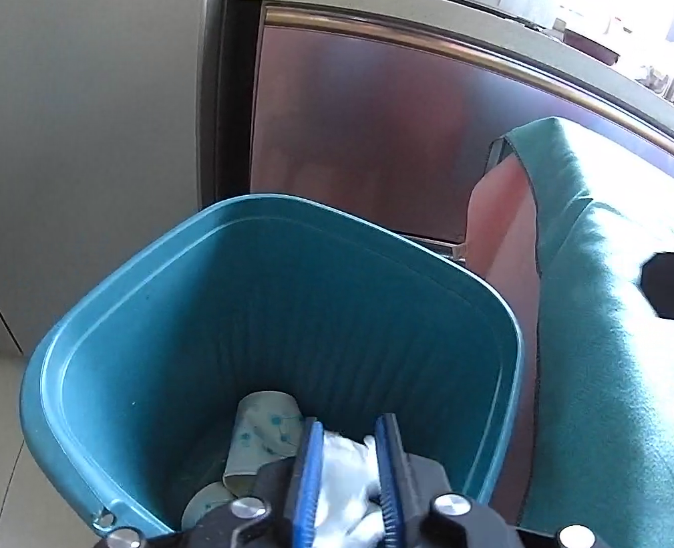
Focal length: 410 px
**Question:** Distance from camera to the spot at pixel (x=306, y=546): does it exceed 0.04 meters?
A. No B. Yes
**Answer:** B

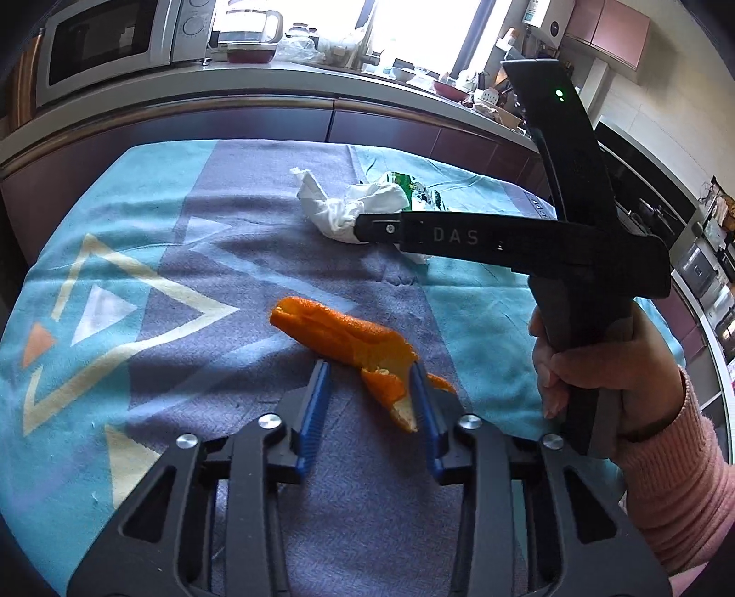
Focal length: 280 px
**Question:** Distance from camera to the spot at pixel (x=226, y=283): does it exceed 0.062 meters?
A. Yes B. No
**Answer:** A

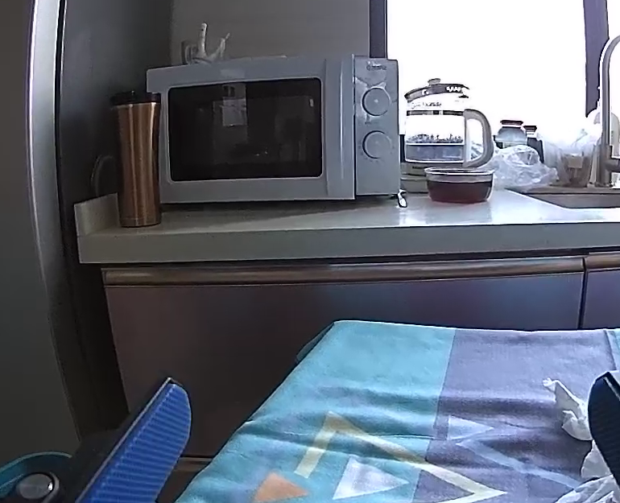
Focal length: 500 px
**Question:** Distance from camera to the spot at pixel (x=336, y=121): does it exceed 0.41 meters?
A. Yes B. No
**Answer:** A

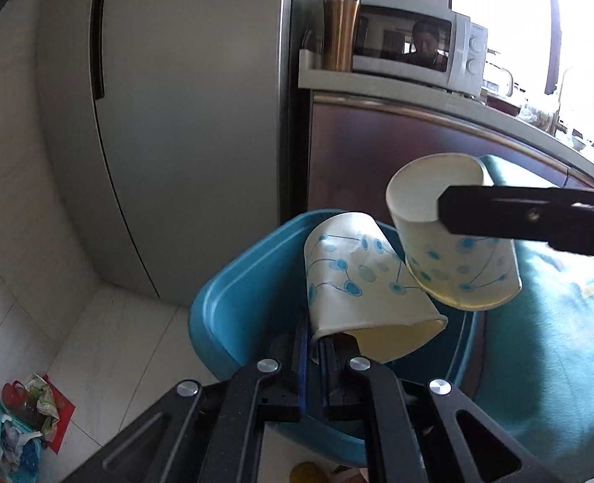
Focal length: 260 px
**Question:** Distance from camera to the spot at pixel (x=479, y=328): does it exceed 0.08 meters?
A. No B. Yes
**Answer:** B

